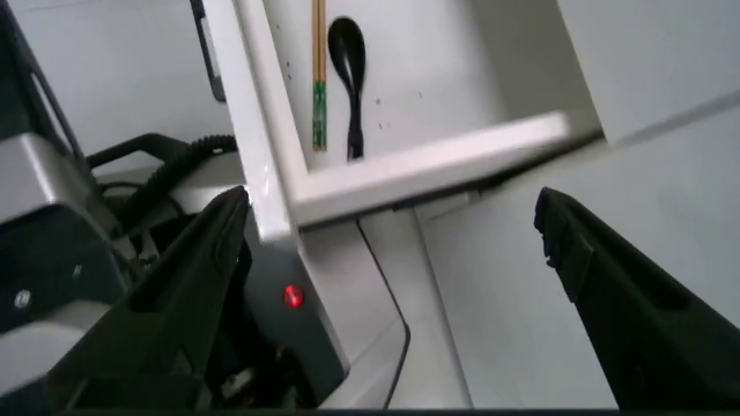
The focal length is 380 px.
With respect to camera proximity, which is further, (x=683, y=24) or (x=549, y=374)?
(x=549, y=374)

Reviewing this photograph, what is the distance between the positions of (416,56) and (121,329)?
0.393m

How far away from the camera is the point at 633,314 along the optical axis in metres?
0.078

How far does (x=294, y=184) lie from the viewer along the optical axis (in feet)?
0.785

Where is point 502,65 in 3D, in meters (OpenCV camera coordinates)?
(0.147, -0.156, 0.408)

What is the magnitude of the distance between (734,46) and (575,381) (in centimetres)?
26.7

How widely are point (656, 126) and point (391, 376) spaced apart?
0.411 metres

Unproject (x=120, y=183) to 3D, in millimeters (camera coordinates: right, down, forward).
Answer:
(-302, -31, 459)

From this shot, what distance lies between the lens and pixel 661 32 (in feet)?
0.574

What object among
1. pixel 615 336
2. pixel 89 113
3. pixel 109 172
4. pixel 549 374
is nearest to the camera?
pixel 615 336

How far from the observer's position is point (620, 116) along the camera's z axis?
0.680 feet

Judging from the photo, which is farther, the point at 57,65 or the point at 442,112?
the point at 57,65

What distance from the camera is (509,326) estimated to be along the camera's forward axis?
40.0 centimetres

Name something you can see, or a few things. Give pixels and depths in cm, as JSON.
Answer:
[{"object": "black spoon", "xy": [350, 69], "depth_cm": 38.1}]

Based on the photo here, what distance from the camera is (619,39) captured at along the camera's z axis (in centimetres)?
19.6

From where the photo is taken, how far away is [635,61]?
0.191 m

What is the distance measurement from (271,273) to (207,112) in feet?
1.304

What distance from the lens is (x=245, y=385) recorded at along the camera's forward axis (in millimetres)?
501
